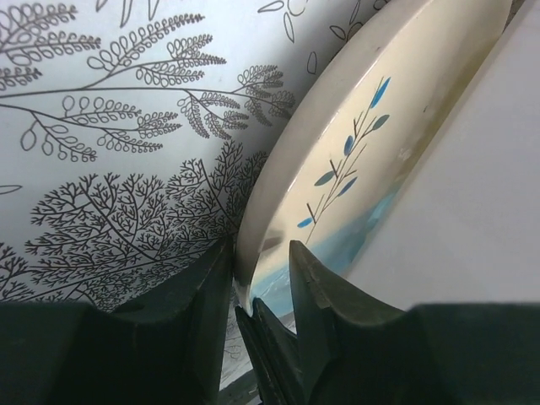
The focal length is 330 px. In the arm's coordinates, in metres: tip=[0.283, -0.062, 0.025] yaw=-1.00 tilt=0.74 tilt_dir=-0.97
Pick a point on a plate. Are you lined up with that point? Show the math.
Plate: pixel (351, 143)
Spot straight below the gripper: (260, 245)
Error right in the image ≈ 0.052 m
Error up in the image ≈ 0.032 m
Image right, in the arm's axes = (cos(yaw), sin(yaw)) = (cos(-1.00), sin(-1.00)) = (0.540, -0.841)
Image up, in the arm's axes = (-sin(yaw), cos(yaw)) = (0.841, 0.540)
Move = error right × image right + error up × image up = 0.052 × (0.540, -0.841) + 0.032 × (0.841, 0.540) = (0.055, -0.026) m
New position = tip + move = (0.283, -0.062) + (0.055, -0.026) = (0.338, -0.088) m
Length of the move = √(0.055² + (-0.026)²) = 0.061 m
Lined up (within 0.02 m)? 0.061 ≥ 0.02, so no
